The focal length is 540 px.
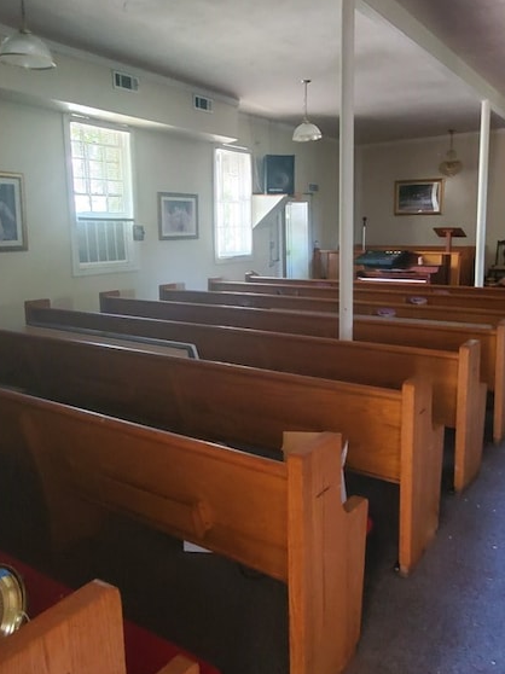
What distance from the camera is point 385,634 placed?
169 centimetres

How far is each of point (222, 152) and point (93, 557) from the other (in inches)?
212

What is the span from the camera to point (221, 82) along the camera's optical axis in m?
5.40

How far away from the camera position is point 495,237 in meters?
8.94

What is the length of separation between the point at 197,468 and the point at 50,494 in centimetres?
70

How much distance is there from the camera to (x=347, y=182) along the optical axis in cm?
334

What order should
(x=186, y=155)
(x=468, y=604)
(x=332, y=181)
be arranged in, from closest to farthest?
(x=468, y=604), (x=186, y=155), (x=332, y=181)

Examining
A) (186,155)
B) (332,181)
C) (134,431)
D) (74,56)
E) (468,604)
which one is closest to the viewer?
(134,431)

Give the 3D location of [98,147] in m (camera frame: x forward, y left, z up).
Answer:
(4.95, 1.42, 1.75)

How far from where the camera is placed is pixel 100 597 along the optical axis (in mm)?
763

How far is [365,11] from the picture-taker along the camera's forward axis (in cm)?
330

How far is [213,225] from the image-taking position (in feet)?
20.9

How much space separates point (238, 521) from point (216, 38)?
12.8 ft

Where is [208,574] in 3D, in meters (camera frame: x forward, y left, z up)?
(2.00, 0.16, -0.85)

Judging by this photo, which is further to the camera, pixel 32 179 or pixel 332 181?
pixel 332 181

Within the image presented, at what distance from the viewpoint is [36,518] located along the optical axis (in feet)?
7.36

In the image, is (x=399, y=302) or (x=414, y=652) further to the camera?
(x=399, y=302)

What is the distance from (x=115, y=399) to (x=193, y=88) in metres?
4.10

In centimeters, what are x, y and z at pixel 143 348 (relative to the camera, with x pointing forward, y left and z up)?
(271, 54, -5)

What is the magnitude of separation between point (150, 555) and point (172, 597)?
0.88 feet

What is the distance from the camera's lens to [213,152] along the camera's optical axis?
20.6 ft

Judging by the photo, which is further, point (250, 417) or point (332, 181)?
point (332, 181)

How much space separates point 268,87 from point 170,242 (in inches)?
76.7
